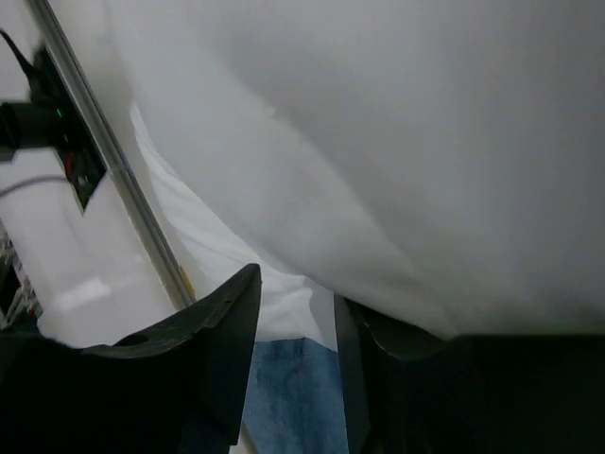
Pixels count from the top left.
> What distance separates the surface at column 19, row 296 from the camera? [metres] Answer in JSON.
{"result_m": 0.783}
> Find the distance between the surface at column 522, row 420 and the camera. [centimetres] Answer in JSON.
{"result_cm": 2.9}
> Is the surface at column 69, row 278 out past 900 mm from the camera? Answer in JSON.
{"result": false}
